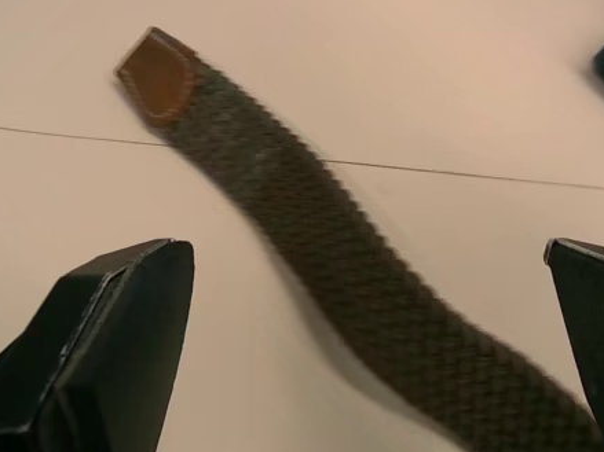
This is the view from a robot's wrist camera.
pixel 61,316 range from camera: 6.7 cm
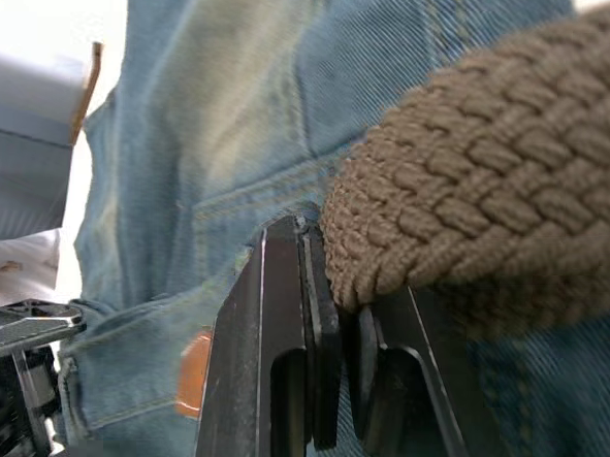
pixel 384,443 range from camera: 6.5 cm
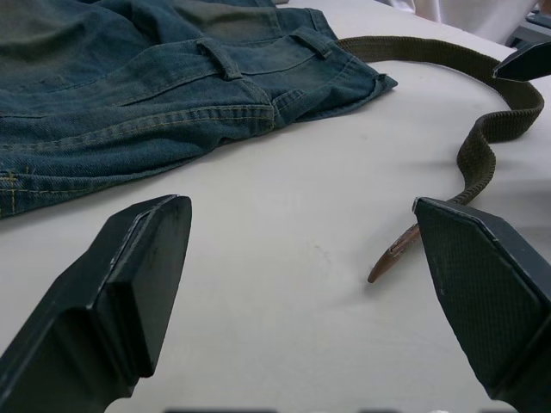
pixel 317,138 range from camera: 27.6 cm
